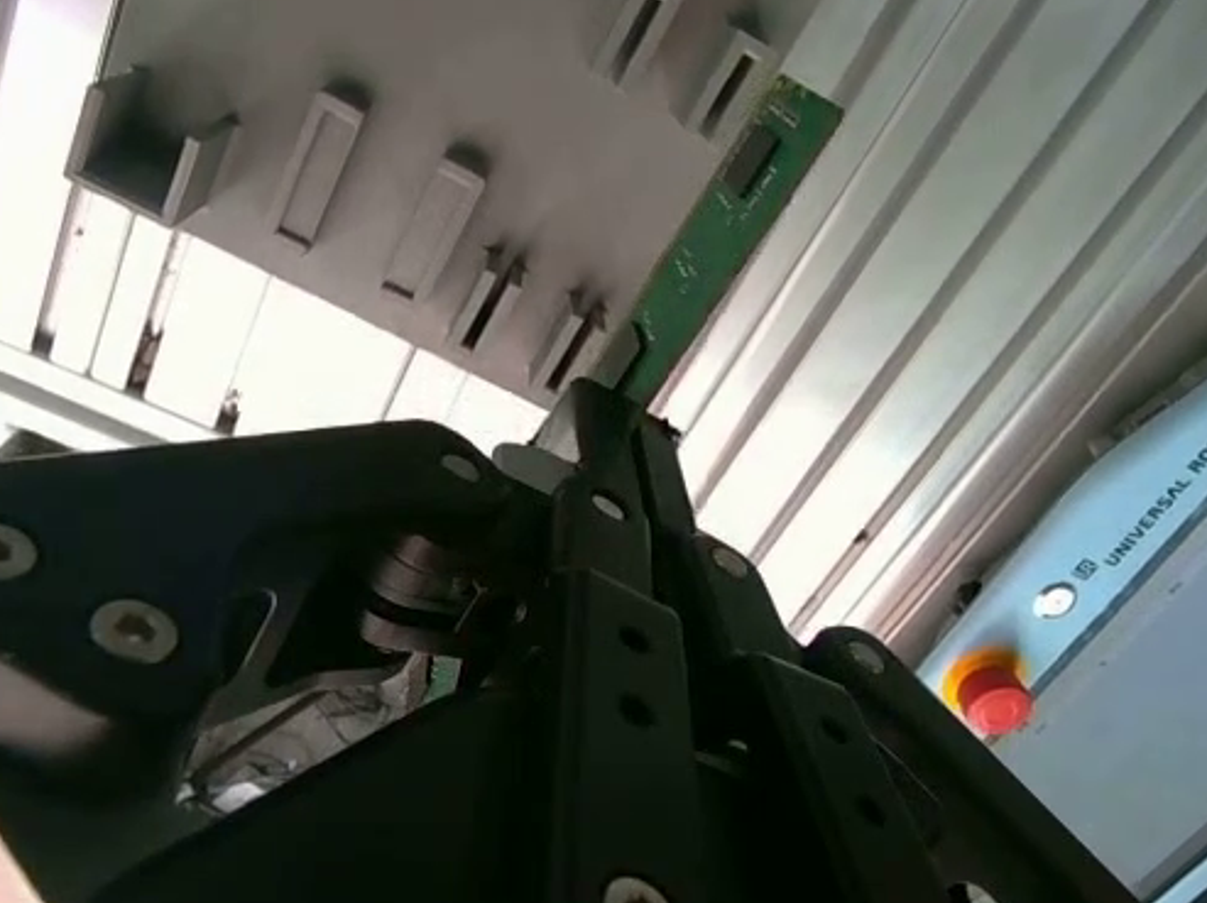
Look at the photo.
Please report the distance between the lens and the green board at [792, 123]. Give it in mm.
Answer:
153
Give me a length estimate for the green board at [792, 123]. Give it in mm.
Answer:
56
